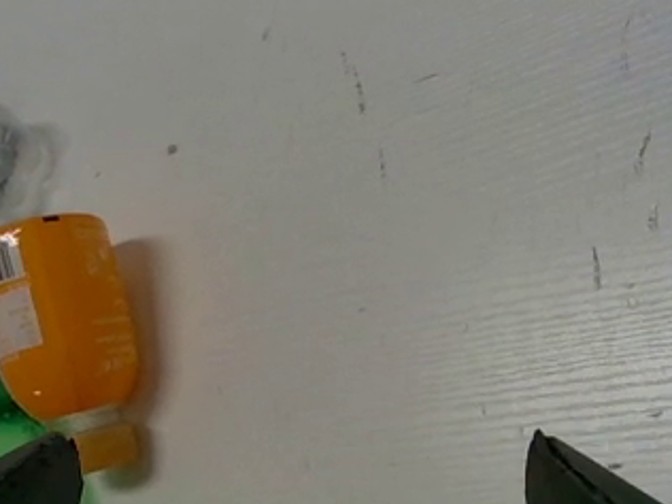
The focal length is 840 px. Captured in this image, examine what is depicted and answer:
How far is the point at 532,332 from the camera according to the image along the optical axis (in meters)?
0.30

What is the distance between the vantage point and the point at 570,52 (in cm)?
31.8

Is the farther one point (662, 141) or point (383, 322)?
point (383, 322)

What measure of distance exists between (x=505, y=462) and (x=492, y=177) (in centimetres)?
10.8

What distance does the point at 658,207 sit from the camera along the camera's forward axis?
11.22 inches

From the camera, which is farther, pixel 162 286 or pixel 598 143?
pixel 162 286

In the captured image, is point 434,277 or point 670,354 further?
point 434,277

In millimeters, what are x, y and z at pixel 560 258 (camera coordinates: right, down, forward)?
(80, 3, 301)

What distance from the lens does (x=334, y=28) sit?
0.39m

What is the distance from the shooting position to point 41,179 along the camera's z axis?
0.49 m

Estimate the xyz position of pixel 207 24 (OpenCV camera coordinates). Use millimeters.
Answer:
(-65, -113, 436)

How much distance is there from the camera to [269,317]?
370mm

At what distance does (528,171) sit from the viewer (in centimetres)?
31.6

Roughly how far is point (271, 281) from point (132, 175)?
0.12 meters

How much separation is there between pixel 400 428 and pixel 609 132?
0.13 metres

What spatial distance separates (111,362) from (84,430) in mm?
35

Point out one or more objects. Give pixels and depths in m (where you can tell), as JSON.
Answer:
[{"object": "green bottle", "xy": [13, 432]}, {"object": "orange bottle", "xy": [56, 330], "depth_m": 0.367}, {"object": "table", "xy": [379, 307], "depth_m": 0.338}]

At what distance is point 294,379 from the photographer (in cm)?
35.4
